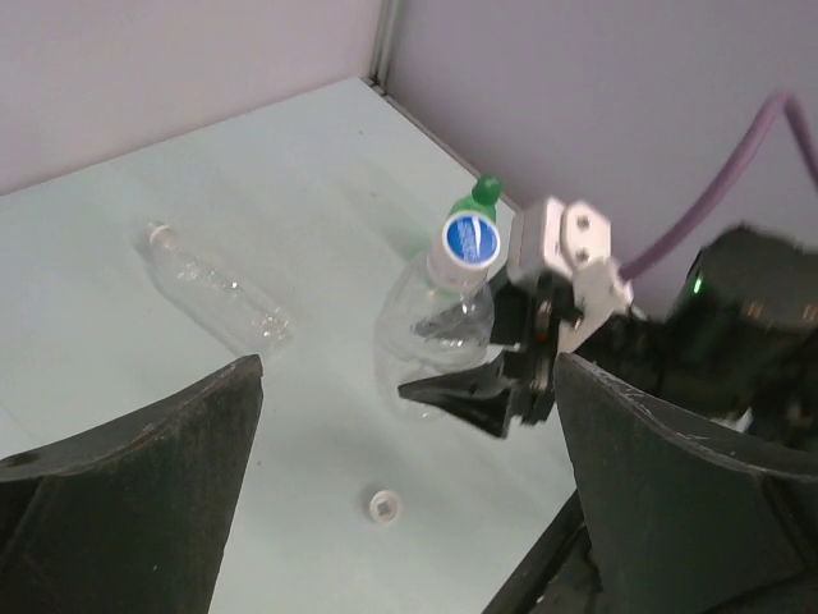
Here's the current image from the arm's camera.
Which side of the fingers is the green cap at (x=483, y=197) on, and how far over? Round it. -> For the green cap at (x=483, y=197): 8 centimeters right.
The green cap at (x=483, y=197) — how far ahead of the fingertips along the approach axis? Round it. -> About 38 centimeters along the axis.
